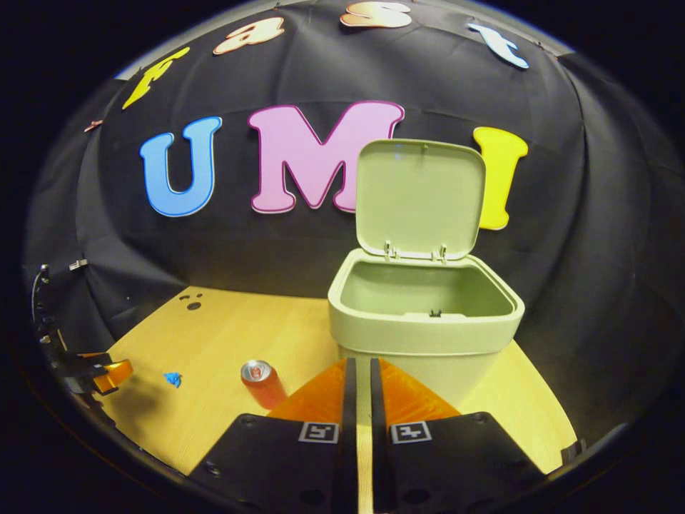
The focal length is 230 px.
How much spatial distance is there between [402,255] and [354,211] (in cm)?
22.8

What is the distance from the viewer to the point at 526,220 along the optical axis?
1.592ft

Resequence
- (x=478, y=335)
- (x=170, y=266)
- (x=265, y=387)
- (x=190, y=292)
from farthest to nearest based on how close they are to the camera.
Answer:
1. (x=190, y=292)
2. (x=170, y=266)
3. (x=265, y=387)
4. (x=478, y=335)

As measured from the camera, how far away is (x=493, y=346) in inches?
6.32

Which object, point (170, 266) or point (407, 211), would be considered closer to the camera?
point (407, 211)

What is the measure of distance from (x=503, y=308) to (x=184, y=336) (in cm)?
72.2

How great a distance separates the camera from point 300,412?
7.9 centimetres

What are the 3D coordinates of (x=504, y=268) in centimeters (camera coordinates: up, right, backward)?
(-3.4, 48.4, -56.5)

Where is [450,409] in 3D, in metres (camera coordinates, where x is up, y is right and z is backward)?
(-0.078, 0.047, -0.073)

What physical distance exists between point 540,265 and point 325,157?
2.425ft

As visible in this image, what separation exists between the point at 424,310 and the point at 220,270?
24.33 inches

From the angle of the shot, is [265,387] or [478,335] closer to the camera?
[478,335]

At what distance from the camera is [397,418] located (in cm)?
7.2

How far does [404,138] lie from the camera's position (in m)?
0.432

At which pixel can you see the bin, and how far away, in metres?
(425, 335), 0.168 metres

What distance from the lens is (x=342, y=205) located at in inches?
20.74

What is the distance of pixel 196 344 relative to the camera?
0.479 metres

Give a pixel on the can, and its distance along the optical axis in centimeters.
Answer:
(261, 381), 28.3 centimeters

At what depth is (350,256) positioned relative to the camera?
325 mm
